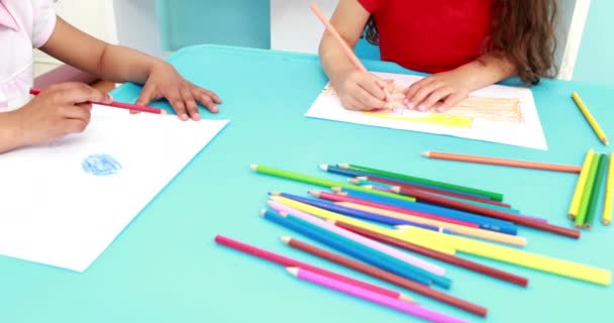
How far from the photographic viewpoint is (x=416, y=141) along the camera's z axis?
2.07ft

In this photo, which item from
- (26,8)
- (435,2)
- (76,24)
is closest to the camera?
(26,8)

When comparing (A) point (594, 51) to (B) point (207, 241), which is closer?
(B) point (207, 241)

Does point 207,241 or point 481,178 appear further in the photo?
point 481,178

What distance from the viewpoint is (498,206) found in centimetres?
49

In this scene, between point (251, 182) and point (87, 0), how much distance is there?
66.9 inches

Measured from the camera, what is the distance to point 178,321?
368mm

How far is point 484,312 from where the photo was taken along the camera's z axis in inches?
14.8

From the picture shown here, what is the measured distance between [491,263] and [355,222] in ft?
0.38

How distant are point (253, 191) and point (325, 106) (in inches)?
9.5

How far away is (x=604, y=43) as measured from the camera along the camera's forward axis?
134 cm

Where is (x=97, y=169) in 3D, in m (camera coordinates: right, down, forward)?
(-0.21, 0.01, 0.54)

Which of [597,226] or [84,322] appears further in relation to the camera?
[597,226]

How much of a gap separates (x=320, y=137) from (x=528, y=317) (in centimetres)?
32

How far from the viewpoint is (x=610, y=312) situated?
39 centimetres

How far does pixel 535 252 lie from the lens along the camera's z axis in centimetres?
44

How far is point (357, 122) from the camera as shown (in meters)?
0.68

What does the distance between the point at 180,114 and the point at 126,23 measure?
1370mm

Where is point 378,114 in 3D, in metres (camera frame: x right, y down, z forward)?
(0.09, -0.06, 0.71)

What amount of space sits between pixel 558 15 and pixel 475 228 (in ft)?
2.97

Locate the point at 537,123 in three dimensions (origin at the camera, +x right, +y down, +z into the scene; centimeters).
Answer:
(30, -5, 69)

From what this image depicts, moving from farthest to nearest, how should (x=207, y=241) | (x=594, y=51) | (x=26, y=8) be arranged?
(x=594, y=51)
(x=26, y=8)
(x=207, y=241)

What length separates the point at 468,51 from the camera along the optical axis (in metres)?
1.02
